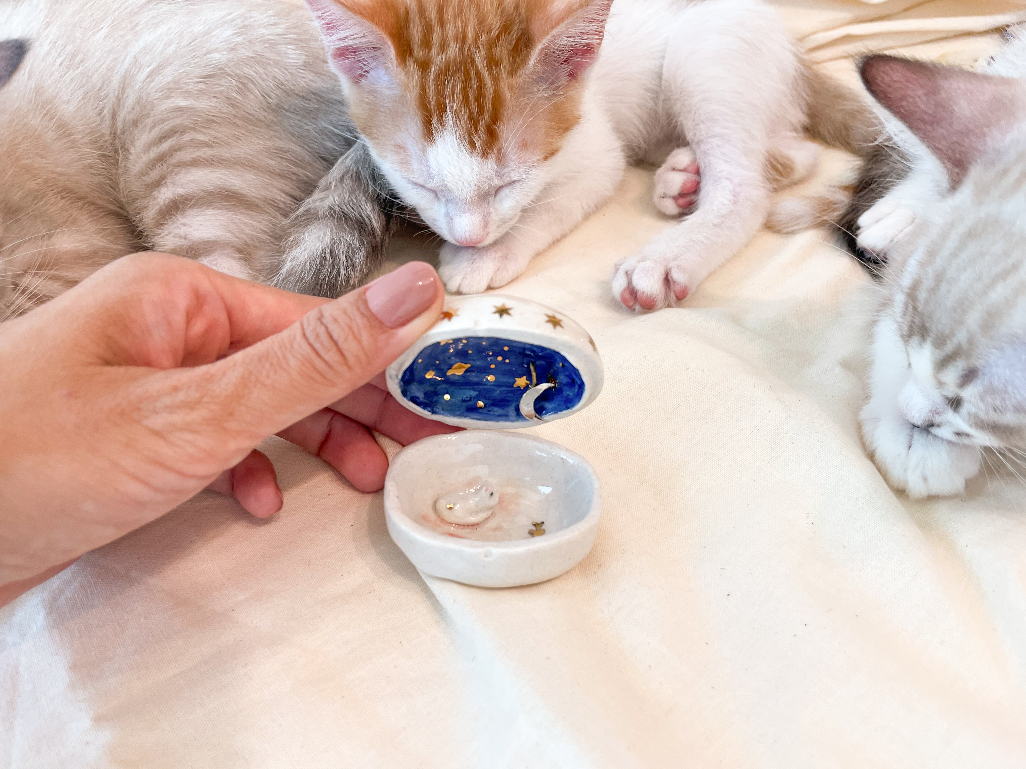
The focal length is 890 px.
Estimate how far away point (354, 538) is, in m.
0.21
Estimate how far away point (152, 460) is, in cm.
16.9
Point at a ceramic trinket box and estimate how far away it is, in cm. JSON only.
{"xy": [485, 462], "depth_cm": 21.0}
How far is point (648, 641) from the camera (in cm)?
18.9
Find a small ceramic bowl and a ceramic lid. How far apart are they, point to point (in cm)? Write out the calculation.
Small ceramic bowl: at (518, 518), depth ≈ 20.3 cm
Ceramic lid: at (499, 365), depth ≈ 19.4 cm
Gap in the image plane ≈ 3.5 cm
Depth gap = 20.3 − 19.4 = 0.9 cm
Distance = √(gap in the image plane² + depth gap²) = √(3.5² + 0.9²) = 3.6 cm
